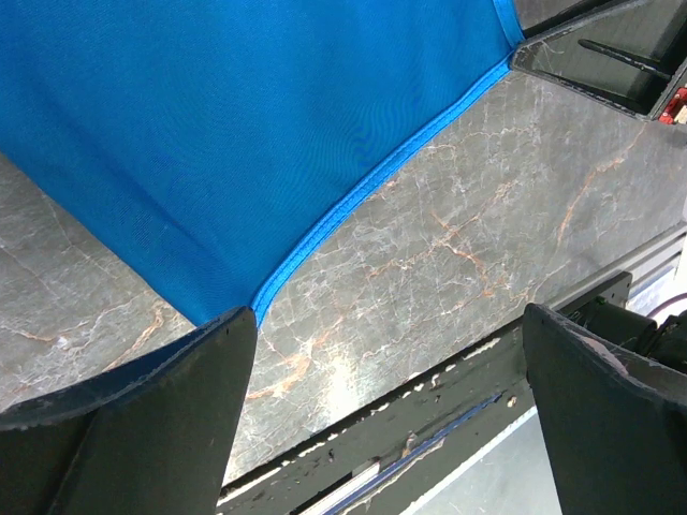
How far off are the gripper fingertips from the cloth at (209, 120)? approx. 0.101 metres
